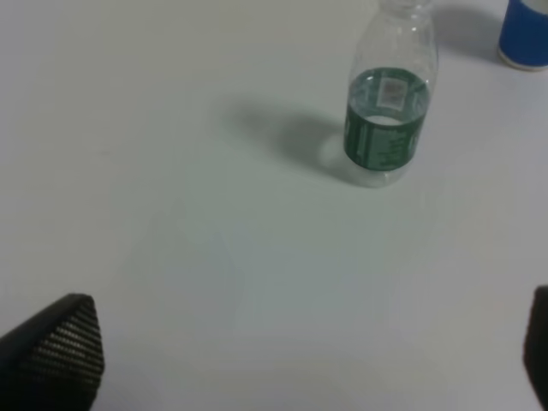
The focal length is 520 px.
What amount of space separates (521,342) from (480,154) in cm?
16.3

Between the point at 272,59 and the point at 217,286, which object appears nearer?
the point at 217,286

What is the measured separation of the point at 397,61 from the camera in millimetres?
339

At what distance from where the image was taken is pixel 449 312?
354 millimetres

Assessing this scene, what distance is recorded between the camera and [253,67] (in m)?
0.507

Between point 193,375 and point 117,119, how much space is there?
0.250m

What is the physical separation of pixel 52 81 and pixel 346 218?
313 mm

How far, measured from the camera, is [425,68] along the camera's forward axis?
1.135 ft

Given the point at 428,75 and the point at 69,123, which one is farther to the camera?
the point at 69,123

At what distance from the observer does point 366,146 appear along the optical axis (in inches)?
15.02

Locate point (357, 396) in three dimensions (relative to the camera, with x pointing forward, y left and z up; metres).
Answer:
(0.320, -0.048, -0.115)

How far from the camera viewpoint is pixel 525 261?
377 millimetres

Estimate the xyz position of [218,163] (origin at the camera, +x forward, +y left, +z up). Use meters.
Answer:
(0.436, 0.050, 0.038)

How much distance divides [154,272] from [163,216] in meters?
0.051

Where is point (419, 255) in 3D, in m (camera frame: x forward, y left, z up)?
(0.381, -0.103, -0.034)

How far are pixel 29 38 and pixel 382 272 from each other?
432mm

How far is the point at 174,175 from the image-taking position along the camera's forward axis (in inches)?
16.87

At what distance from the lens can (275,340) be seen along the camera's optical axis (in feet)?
1.121

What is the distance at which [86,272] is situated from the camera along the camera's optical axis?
1.224 feet

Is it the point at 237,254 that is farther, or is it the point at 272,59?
the point at 272,59

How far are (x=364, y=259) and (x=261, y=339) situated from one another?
0.096m
